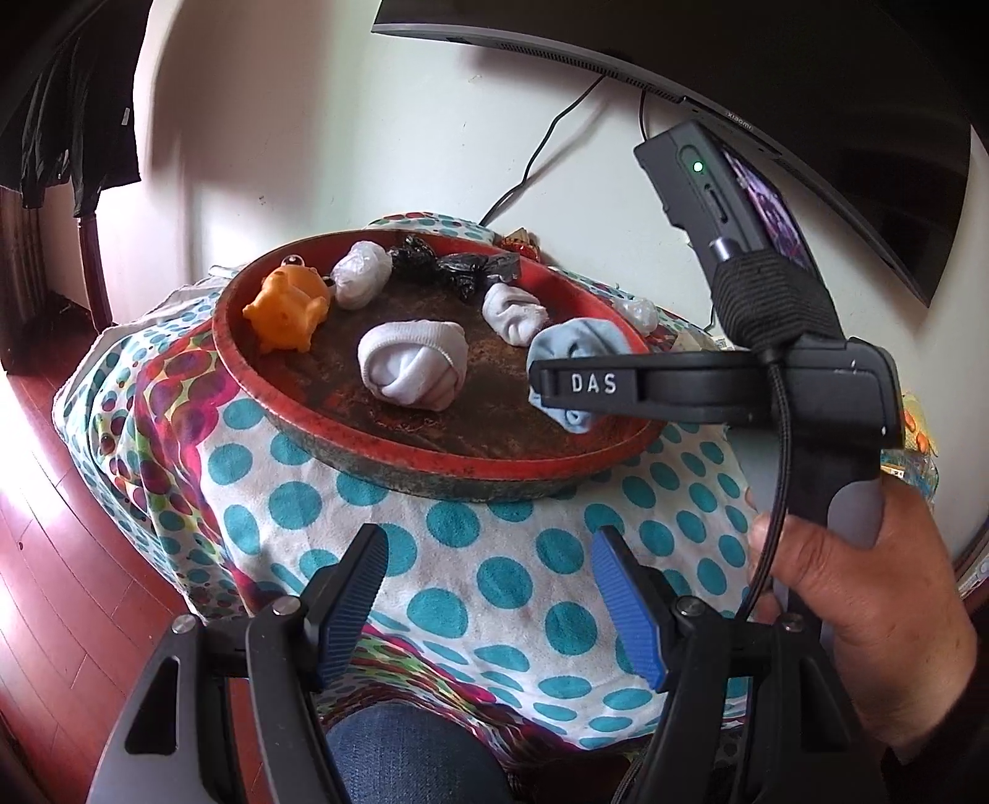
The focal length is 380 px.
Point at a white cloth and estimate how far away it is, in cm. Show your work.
Position in the image: (413, 364)
Opposite edges: (359, 360), (466, 368)
Apparent size = √((466 - 359)² + (368 - 360)²) = 107 px
Actual size ≈ 5.7 cm
Depth = focal length × actual size / apparent size = 380 × 5.7 / 107 = 20.2 cm
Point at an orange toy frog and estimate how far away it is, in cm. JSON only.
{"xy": [283, 313], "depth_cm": 19.4}
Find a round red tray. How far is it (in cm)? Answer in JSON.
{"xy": [489, 448], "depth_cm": 20.9}
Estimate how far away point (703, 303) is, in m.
0.509
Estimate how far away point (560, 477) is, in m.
0.154
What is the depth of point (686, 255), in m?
0.471
